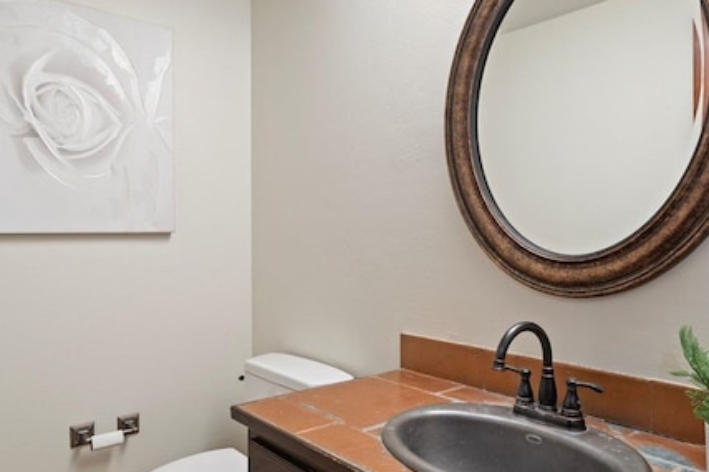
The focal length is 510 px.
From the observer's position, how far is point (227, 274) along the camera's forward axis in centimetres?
231

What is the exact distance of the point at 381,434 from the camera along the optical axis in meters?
1.04

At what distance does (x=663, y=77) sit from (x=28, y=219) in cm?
196

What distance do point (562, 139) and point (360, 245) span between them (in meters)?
0.77

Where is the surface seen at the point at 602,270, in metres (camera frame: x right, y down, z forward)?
(0.55, 0.08, 1.12)

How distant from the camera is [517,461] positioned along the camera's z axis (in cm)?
108

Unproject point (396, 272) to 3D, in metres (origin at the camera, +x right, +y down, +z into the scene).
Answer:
(0.14, 0.12, 1.63)

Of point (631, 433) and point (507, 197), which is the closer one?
point (631, 433)

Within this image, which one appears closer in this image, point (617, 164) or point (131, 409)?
point (617, 164)

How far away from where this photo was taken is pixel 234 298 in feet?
7.63

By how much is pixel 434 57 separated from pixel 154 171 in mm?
1221

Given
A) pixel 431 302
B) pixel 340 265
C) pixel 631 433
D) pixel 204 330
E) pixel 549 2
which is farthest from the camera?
pixel 204 330

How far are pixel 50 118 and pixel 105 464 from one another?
4.37 feet

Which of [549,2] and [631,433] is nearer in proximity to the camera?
[631,433]

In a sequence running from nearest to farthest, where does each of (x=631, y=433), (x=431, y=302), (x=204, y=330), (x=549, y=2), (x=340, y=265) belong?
(x=631, y=433)
(x=549, y=2)
(x=431, y=302)
(x=340, y=265)
(x=204, y=330)

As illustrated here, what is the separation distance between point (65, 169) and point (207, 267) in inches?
26.6

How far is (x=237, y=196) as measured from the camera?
2.33m

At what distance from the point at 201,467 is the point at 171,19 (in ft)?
5.85

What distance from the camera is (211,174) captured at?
225cm

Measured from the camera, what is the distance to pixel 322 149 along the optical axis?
76.4 inches

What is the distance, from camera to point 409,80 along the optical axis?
62.3 inches

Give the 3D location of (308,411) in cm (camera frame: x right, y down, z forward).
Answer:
(-11, 41, 118)

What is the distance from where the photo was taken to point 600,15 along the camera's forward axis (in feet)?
3.84
